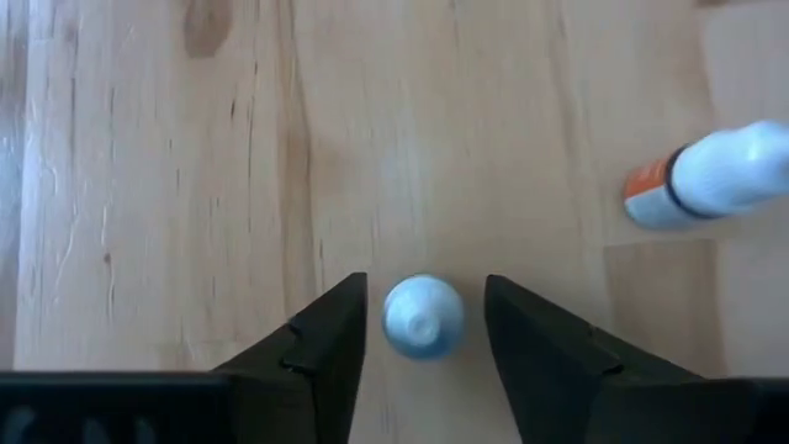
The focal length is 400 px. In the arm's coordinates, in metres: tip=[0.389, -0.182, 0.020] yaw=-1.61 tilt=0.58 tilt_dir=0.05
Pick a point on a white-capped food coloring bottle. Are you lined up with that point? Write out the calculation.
White-capped food coloring bottle: at (423, 313)
Where the gripper would land: (434, 295)
Gap right in the picture ≈ -0.003 m
Gap up in the picture ≈ -0.005 m
Picture right, in the arm's axes = (cos(yaw), sin(yaw)) = (cos(-1.61), sin(-1.61)) = (-0.039, -0.999)
Picture up, in the arm's axes = (-sin(yaw), cos(yaw)) = (0.999, -0.039)
Move = gap right × picture right + gap up × picture up = -0.003 × (-0.039, -0.999) + (-0.005) × (0.999, -0.039) = (-0.005, 0.003) m
Goal = tip + move = (0.389, -0.182) + (-0.005, 0.003) = (0.384, -0.179) m
Length of the move = √((-0.005)² + 0.003²) = 0.006 m
Lined up (within 0.02 m)? 0.006 < 0.02, so yes
